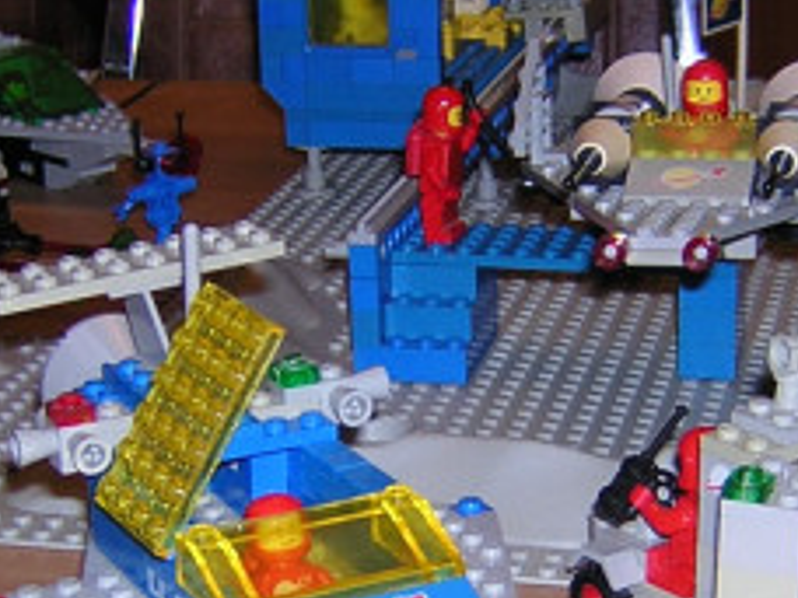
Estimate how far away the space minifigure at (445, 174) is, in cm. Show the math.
Opposite edges: (452, 82), (426, 244)
Physical span ≈ 4.6 cm
Span in the image = √((452 − 426)² + (244 − 82)²) = 164 px
Focal length ≈ 2330 px
Distance from the camera = focal length × physical span / span in the image = 2330 × 4.6 / 164 = 65.4 cm
